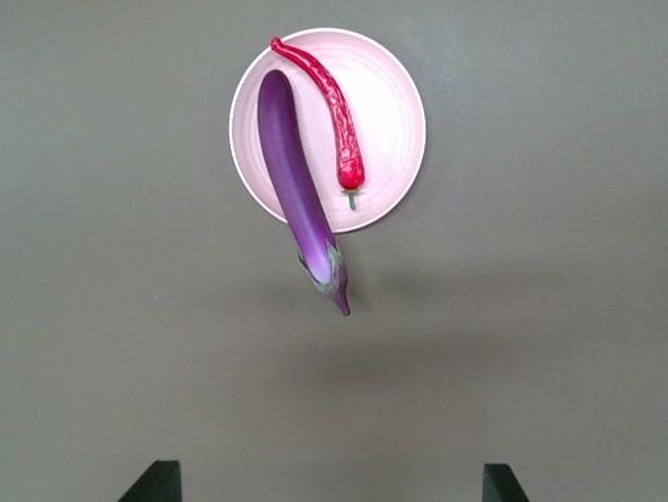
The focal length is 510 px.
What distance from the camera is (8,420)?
65.0 cm

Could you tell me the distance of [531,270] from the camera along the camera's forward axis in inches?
21.14

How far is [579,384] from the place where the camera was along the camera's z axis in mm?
549

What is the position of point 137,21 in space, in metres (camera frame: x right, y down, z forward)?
(-0.201, -0.235, 0.549)

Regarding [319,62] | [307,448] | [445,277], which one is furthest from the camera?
[307,448]

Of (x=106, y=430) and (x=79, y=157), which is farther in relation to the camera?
(x=106, y=430)

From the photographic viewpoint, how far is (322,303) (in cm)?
57.3

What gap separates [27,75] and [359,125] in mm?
359

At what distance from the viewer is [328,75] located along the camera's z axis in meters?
0.508

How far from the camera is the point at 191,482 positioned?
2.073 feet

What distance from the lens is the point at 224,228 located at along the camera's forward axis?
0.574 metres

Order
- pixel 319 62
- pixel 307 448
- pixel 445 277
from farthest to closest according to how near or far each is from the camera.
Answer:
pixel 307 448, pixel 445 277, pixel 319 62

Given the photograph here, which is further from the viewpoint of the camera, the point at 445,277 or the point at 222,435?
the point at 222,435

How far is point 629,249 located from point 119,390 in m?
0.605

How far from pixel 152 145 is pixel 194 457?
37.3cm

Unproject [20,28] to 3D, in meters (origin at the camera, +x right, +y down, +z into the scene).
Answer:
(-0.326, -0.231, 0.565)

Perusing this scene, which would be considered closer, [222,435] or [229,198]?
[229,198]

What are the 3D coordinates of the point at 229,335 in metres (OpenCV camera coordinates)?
(-0.120, 0.098, 0.593)

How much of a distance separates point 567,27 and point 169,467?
52.7 centimetres

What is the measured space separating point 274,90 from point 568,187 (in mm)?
311

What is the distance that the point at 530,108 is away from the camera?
512 millimetres

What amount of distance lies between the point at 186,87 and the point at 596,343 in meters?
0.520

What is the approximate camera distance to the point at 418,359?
0.569 m
